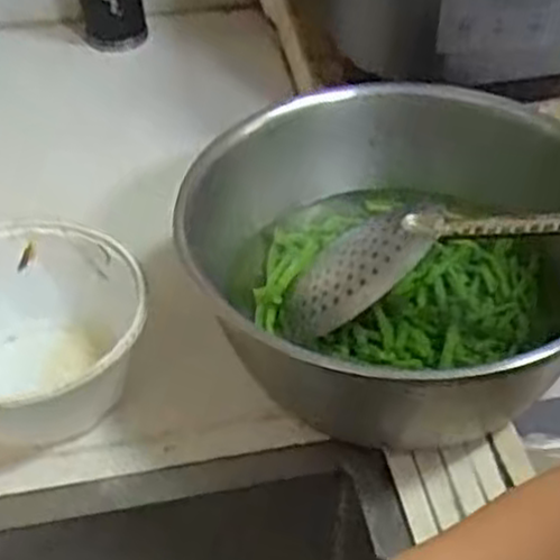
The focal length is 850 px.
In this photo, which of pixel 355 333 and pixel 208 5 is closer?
pixel 355 333

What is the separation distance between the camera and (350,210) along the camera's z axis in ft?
2.244

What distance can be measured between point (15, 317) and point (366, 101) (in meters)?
0.300

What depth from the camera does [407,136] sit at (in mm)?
658

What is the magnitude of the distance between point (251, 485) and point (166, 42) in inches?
22.05

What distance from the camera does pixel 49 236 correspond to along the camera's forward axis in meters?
0.618

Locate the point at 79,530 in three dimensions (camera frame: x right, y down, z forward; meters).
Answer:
(-0.130, 0.162, 0.541)

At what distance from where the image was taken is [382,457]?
55.3cm

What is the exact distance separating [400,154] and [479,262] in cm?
10.5

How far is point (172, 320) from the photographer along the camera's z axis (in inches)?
25.02

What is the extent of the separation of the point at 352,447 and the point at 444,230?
157mm

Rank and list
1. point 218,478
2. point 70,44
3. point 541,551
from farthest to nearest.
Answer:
point 70,44, point 218,478, point 541,551

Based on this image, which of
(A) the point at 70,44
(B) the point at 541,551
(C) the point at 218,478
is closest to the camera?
(B) the point at 541,551

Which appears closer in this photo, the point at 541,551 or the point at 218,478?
the point at 541,551

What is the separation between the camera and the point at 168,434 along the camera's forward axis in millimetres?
566

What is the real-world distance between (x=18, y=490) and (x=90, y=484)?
0.045m

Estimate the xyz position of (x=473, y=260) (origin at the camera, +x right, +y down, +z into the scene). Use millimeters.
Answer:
(144, -13, 634)

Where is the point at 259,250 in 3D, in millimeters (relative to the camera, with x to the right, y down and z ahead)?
(-14, -19, 654)

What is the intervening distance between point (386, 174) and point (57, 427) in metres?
0.313

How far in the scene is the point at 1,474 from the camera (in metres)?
0.551

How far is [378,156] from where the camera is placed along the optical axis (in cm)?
67.4

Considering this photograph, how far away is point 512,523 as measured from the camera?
322mm

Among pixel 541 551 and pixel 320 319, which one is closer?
pixel 541 551
